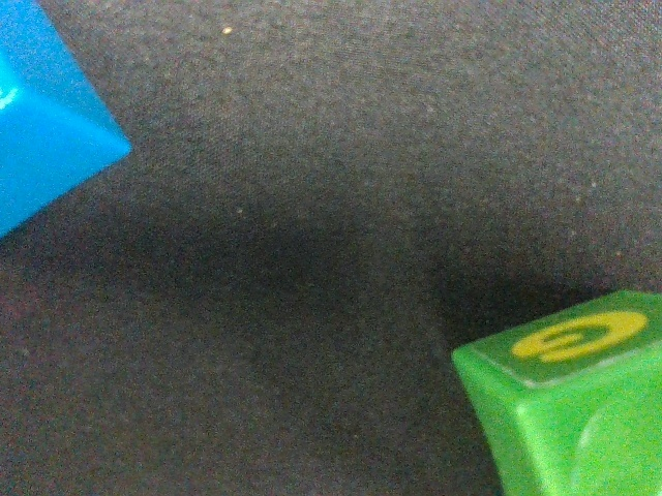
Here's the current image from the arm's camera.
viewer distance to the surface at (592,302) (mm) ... 104
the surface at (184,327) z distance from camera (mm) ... 107
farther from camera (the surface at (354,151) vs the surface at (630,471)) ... surface at (354,151)
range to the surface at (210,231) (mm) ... 107
